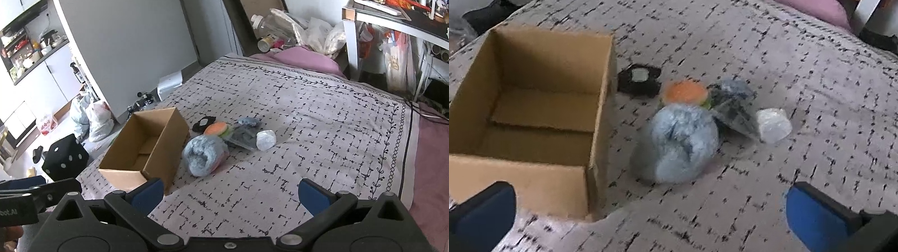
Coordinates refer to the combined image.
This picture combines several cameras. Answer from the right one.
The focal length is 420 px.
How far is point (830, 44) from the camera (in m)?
0.683
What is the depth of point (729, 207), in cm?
43.1
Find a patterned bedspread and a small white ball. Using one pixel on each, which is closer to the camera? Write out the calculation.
Patterned bedspread: at (827, 76), depth: about 62.0 cm
Small white ball: at (773, 125), depth: about 49.5 cm
Depths: 49.5 < 62.0
Answer: small white ball
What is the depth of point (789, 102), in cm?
56.9
